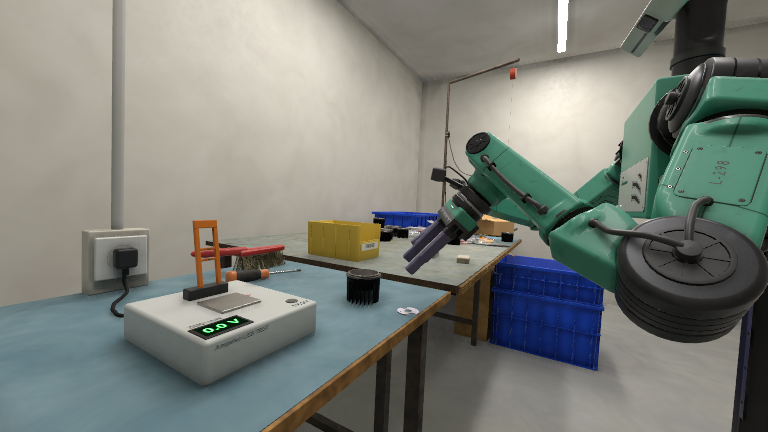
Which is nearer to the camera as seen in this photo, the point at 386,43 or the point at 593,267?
the point at 593,267

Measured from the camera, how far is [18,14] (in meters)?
1.10

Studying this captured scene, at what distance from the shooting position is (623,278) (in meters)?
0.27

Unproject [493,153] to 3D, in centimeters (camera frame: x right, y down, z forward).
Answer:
(16.1, -9.2, 43.9)

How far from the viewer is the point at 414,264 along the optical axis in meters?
0.54

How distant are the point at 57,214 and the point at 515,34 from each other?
3642mm

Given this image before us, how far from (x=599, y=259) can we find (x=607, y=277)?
24mm

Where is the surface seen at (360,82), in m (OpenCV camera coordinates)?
(-0.233, -1.323, 2.956)

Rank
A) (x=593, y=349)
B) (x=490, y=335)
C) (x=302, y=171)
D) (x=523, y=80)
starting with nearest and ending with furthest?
(x=593, y=349) → (x=490, y=335) → (x=302, y=171) → (x=523, y=80)

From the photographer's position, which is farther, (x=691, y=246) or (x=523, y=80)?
(x=523, y=80)

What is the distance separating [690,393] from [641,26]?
209.8 cm

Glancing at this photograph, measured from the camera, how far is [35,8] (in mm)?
1133

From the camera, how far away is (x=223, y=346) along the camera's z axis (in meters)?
0.33

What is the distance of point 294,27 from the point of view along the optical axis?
2.21 meters

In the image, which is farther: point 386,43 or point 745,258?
point 386,43

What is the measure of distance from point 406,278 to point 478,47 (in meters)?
3.27

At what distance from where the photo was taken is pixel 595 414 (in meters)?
1.43

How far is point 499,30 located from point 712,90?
10.471 ft

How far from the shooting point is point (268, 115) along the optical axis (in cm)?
205.7

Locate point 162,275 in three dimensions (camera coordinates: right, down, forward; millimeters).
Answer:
(-1156, 310, 1557)

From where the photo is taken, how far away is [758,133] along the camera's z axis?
28.6cm

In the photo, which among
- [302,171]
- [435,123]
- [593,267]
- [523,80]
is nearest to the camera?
[593,267]

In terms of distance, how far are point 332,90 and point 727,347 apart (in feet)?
12.13
